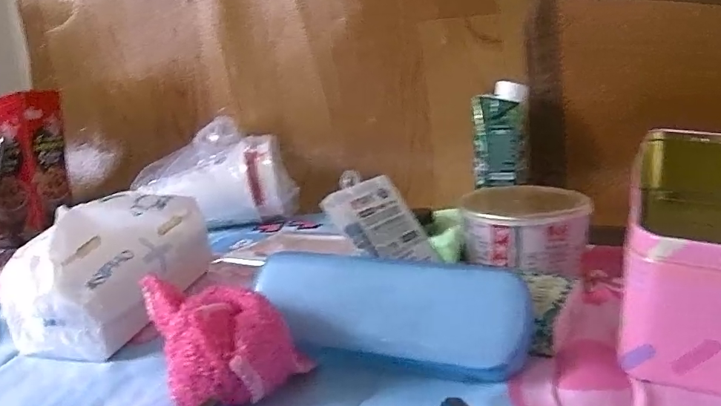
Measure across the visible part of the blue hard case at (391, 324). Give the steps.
Actual size: about 4.9 cm
Edges: (387, 363), (399, 260)
Apparent size = sqrt((399 - 387)^2 + (363 - 260)^2) = 104 px
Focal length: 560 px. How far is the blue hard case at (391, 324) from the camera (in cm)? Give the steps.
Distance = focal length * actual size / apparent size = 560 * 4.9 / 104 = 26.4 cm
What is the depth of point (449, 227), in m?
0.379
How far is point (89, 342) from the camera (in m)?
0.308
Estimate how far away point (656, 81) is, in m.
0.436
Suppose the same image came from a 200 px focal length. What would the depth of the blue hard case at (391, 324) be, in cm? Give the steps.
Distance = focal length * actual size / apparent size = 200 * 4.9 / 104 = 9.4 cm
